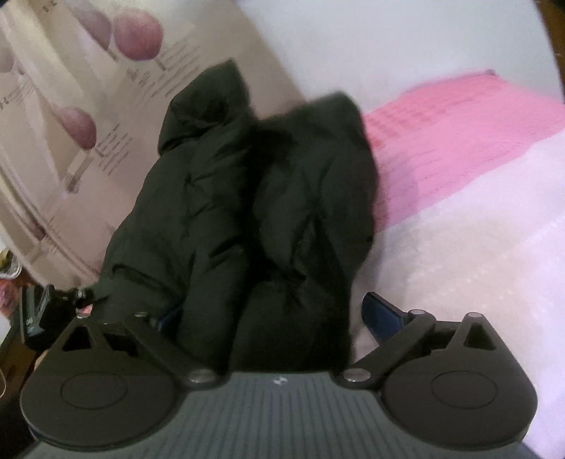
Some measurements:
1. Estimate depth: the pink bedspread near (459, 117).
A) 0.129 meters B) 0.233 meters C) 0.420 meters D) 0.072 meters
B
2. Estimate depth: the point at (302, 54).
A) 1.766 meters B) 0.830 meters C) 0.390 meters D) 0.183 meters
C
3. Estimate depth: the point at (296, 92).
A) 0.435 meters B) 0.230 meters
A
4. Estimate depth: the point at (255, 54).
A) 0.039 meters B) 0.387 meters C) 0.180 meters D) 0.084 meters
B
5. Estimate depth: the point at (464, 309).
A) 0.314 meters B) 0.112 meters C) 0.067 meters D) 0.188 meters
B
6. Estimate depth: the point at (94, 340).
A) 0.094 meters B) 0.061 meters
B
